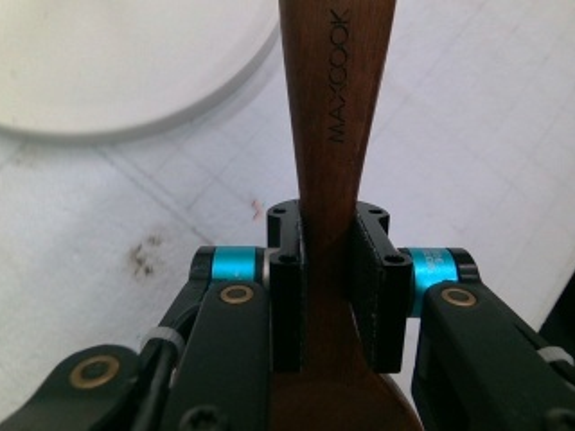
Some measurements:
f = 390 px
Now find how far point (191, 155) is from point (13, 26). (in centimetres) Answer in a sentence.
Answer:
distance from point (13, 26) to point (191, 155) is roughly 9.9 cm
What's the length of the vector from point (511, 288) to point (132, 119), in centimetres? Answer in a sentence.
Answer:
Point (511, 288) and point (132, 119) sit about 19.8 cm from each other.
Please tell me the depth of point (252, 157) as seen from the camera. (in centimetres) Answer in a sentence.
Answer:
Along the camera's viewing axis, point (252, 157) is 18.9 cm out.
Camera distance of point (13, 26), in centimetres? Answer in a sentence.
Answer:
From where the picture was taken, point (13, 26) is about 17.7 cm away.
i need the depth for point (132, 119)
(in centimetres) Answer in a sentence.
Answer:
From the look of it, point (132, 119) is 17.5 cm from the camera.
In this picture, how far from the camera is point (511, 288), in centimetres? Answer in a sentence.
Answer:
In this image, the depth of point (511, 288) is roughly 19.2 cm.
